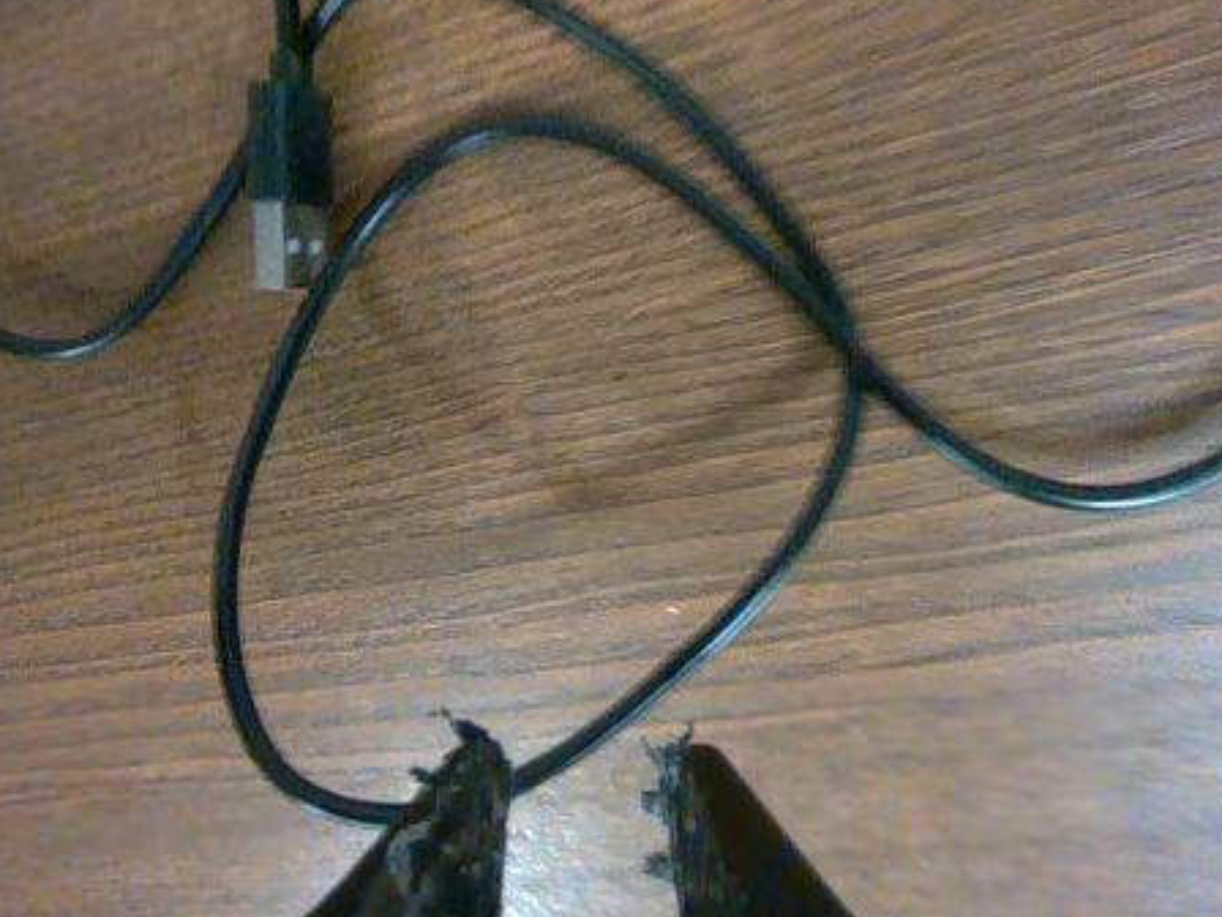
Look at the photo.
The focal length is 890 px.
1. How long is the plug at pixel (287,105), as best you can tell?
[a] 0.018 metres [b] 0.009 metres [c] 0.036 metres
c
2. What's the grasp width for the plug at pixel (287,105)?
0.012 metres
